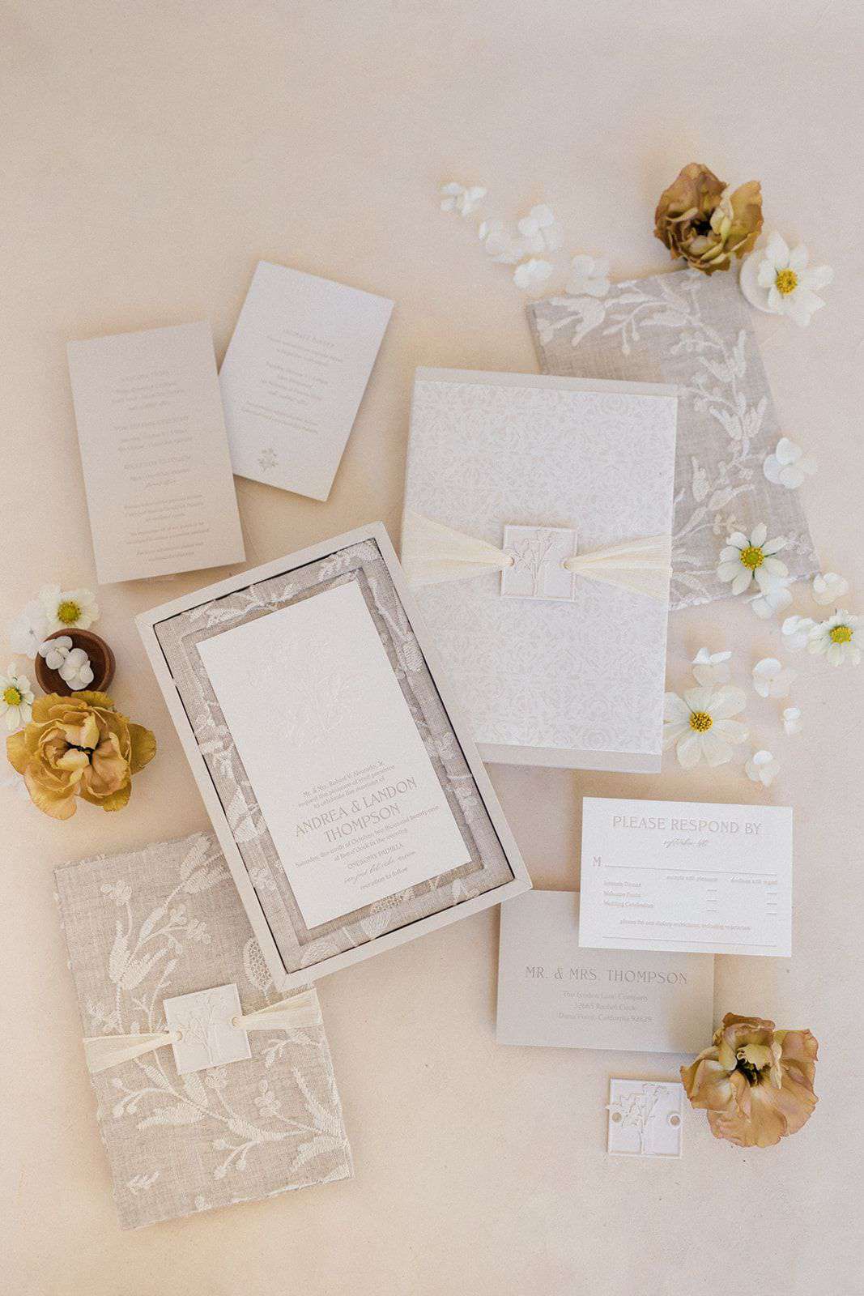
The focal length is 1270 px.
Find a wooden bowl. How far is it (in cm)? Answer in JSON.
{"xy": [95, 660], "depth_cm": 80.6}
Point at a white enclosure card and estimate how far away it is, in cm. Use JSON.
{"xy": [333, 755], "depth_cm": 74.7}
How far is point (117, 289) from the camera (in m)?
0.84
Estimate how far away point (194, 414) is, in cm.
81.9
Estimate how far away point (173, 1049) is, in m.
0.78
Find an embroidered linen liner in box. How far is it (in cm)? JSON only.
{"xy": [240, 786], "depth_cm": 74.3}
